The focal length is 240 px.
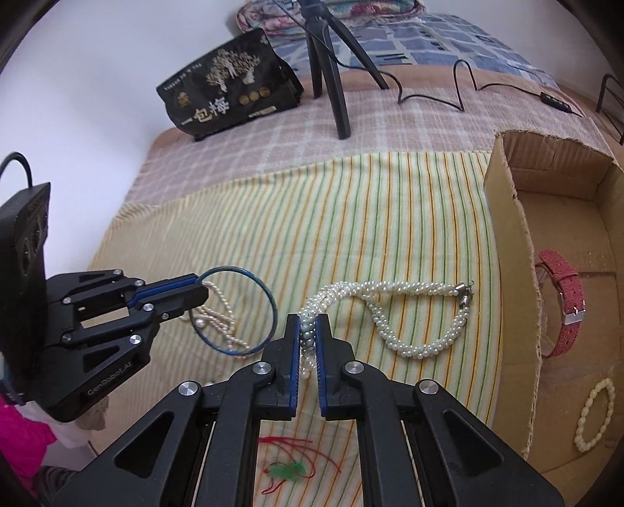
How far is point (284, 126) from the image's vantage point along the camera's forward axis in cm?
30.2

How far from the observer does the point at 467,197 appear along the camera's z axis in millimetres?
166

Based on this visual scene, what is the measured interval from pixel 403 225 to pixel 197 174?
30.2 cm

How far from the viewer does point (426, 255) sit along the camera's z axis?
0.528 ft

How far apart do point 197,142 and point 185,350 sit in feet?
1.236

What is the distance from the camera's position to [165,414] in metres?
0.048

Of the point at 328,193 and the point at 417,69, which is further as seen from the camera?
the point at 417,69

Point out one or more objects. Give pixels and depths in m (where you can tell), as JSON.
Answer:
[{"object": "twisted pearl necklace", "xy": [421, 347]}, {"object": "cardboard box", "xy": [511, 250], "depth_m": 0.106}, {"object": "pale bead bracelet", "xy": [595, 415]}, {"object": "red watch strap", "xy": [566, 300]}, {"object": "blue bangle", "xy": [269, 308]}]

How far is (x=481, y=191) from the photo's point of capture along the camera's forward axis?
0.532ft

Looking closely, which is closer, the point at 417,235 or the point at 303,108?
the point at 417,235

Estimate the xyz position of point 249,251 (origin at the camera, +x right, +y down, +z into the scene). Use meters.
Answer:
(-0.054, -0.007, 0.220)

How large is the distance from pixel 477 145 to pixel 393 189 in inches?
4.80

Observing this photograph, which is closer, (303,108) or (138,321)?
(138,321)

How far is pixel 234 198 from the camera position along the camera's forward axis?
0.262 m

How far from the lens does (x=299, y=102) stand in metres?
0.328

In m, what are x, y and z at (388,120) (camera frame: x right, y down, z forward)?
(0.097, -0.165, 0.240)

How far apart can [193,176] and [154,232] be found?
0.104 m

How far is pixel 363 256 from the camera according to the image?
0.179 meters
